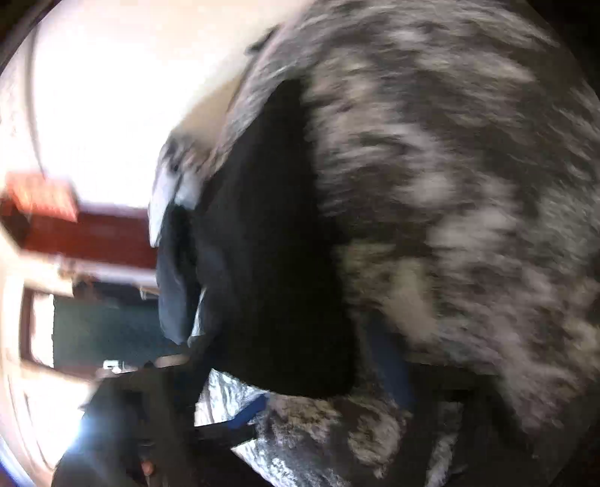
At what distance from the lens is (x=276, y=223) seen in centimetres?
13.1

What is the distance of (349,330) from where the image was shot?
4.50 inches

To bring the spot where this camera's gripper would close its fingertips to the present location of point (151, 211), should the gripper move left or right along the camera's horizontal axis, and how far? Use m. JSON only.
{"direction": "left", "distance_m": 0.428}

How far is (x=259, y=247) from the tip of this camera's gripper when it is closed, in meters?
0.047

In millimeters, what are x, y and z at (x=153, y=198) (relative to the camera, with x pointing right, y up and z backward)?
(-411, 163, -560)

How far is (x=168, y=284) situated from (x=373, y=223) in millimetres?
491

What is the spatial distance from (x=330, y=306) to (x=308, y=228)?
0.150ft

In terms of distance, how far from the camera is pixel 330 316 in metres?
0.117

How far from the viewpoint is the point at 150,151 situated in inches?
25.54

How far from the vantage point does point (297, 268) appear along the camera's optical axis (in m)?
0.124

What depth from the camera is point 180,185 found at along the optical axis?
1.667 ft

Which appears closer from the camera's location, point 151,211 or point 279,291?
point 279,291

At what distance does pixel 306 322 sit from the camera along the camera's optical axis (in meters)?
0.117

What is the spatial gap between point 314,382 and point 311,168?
0.127 meters

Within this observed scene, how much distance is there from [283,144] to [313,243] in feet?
0.242

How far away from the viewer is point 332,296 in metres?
0.121

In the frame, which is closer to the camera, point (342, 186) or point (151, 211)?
point (342, 186)

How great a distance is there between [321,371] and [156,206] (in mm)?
636

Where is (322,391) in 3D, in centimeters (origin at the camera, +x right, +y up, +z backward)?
(1.3, -7.2, -10.8)

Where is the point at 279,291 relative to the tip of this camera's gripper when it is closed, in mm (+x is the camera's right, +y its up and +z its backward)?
(-10, 17, 6)

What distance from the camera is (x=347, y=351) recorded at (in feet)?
0.364

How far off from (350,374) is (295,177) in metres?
0.118

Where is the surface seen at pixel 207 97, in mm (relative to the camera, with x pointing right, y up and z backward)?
(-272, 481, -547)
